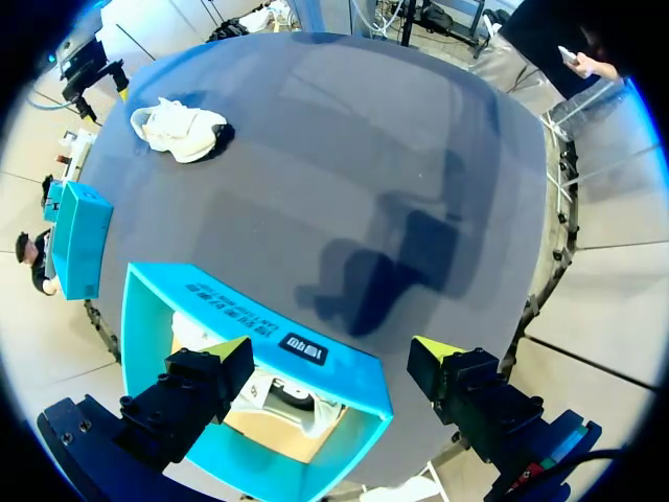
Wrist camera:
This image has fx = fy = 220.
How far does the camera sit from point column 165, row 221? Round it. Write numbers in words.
thirty-six centimetres

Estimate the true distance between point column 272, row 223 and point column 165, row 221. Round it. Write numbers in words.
twenty-five centimetres

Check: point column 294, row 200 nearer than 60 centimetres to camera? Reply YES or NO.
YES

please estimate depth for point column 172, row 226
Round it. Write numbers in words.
thirty-six centimetres

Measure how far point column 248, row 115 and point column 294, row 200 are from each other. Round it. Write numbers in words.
twenty-two centimetres

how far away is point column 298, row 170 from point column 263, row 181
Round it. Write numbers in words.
six centimetres

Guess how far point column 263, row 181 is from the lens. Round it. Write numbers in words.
thirty-four centimetres

